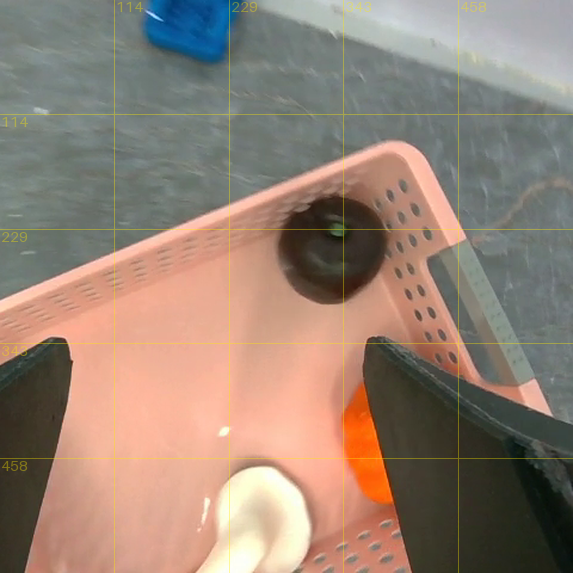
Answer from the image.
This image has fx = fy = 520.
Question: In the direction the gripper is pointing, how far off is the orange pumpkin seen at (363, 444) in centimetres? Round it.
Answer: 3 cm

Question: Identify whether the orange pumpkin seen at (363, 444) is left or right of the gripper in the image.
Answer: right

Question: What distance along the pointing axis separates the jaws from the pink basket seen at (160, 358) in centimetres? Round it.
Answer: 9 cm

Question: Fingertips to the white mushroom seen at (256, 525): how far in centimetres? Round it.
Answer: 19 cm

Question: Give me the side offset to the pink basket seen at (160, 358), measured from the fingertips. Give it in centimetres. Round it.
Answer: left by 4 cm

